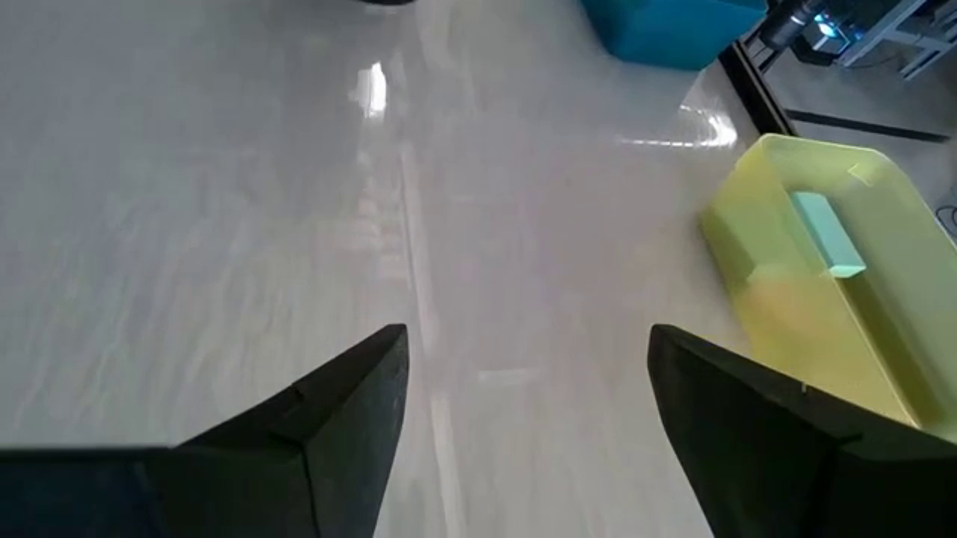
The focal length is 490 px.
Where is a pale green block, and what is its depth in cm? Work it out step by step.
Pixel: (835, 245)
Opposite edges: (806, 192), (852, 276)
Span in pixels = sqrt((852 - 806)^2 + (276 - 192)^2) = 96 px
True span ≈ 6.3 cm
Distance from the camera = focal length * true span / span in pixels = 490 * 6.3 / 96 = 32.2 cm
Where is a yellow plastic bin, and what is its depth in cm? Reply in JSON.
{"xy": [856, 334], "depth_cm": 23.5}
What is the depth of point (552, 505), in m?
0.215
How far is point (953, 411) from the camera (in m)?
0.292
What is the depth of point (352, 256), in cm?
24.6
